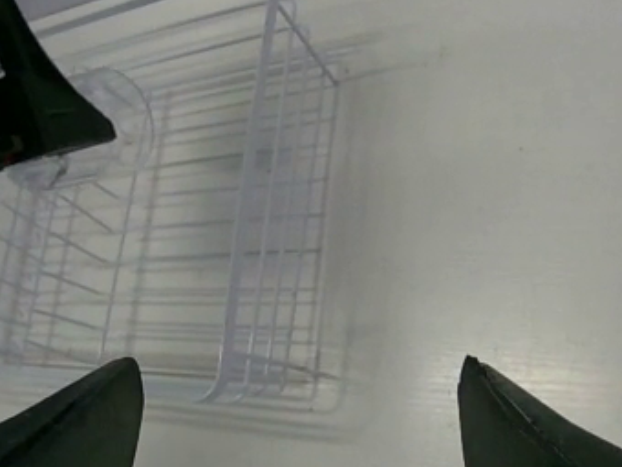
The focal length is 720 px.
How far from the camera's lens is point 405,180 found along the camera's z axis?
0.532 meters

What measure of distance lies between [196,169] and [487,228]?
0.928 ft

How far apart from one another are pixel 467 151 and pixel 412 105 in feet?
0.207

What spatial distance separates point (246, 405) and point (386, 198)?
0.191 metres

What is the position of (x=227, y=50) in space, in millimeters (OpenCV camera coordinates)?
(-76, -167, 676)

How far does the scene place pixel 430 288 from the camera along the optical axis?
1.624ft

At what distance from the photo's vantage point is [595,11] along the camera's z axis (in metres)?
0.490

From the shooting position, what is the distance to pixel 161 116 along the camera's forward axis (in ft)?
2.294

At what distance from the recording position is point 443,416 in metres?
0.462

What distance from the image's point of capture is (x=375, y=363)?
501 millimetres

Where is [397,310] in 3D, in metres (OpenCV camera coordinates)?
(0.061, 0.054, 0.503)

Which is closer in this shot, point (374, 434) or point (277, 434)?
point (374, 434)

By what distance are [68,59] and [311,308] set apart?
454 mm

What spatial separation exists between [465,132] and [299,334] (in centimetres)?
19.1

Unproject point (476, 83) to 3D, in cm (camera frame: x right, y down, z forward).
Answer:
(11.9, -10.7, 52.4)

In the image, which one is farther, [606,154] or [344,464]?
[344,464]

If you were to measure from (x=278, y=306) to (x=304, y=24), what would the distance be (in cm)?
24.8

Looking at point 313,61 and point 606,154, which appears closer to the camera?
point 606,154

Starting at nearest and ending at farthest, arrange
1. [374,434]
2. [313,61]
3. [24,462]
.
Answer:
[24,462] < [374,434] < [313,61]

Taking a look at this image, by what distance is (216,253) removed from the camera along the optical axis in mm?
611

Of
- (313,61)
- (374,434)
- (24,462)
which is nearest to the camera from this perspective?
(24,462)

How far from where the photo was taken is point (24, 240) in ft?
2.498

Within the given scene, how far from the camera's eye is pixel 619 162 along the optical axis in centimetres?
45.1
